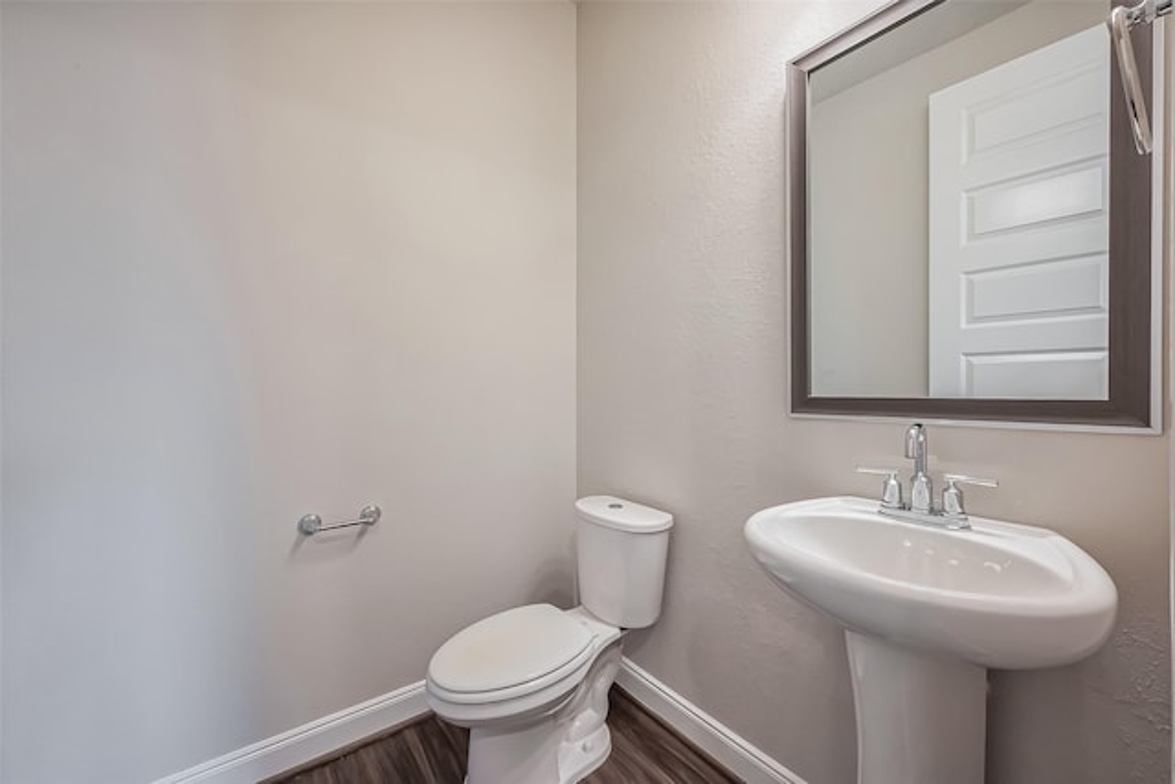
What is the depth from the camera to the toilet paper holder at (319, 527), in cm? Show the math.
Edges: (296, 527), (382, 513)
Actual size across the view ≈ 24.9 cm
Size in pixels = sqrt((382 - 296)^2 + (527 - 513)^2) = 87 px
Focal length ≈ 460 px
Distance from the camera = focal length * actual size / size in pixels = 460 * 24.9 / 87 = 131.7 cm
